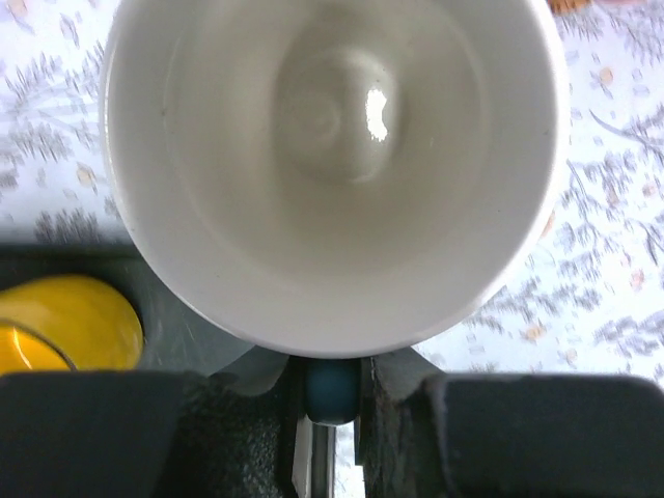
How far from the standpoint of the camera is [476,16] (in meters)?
0.088

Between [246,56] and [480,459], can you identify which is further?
[246,56]

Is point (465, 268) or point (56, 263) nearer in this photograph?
point (465, 268)

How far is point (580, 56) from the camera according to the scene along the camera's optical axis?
0.264 meters

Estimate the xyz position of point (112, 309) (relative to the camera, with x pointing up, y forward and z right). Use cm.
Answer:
(-3.3, 23.7, -13.1)

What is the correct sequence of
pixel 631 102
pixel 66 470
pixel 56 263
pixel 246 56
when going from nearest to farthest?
pixel 66 470 < pixel 246 56 < pixel 56 263 < pixel 631 102

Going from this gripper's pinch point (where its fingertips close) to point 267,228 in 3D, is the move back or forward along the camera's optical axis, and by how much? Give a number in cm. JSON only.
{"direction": "back", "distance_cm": 3.5}

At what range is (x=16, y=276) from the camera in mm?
253

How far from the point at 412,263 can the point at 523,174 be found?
32 mm

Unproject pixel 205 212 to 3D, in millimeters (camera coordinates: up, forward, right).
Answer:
(10, 101, -32)

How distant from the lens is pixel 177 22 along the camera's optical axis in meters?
0.088

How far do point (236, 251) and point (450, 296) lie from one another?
0.052 metres

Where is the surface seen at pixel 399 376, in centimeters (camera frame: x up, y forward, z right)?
(-2.3, 7.5, 1.2)

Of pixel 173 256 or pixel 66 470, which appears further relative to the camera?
pixel 173 256

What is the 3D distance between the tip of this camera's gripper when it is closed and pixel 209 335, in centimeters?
15.7

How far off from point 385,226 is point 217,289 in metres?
0.052

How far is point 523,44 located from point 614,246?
27.5cm

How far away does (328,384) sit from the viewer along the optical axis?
0.103 m

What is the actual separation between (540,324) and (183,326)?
10.18 inches

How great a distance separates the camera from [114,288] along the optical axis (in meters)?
0.261

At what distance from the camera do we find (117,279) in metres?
0.261

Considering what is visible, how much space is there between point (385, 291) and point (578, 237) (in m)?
0.256

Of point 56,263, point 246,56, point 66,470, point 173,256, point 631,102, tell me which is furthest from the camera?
point 631,102

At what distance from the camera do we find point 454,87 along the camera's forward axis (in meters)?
0.109

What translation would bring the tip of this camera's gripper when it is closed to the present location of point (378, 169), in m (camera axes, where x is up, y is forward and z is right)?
(0.050, 0.004, 0.017)

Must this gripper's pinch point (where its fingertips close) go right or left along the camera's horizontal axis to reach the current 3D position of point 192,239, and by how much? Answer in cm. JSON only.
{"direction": "left", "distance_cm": 3.3}

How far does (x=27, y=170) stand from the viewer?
0.242m
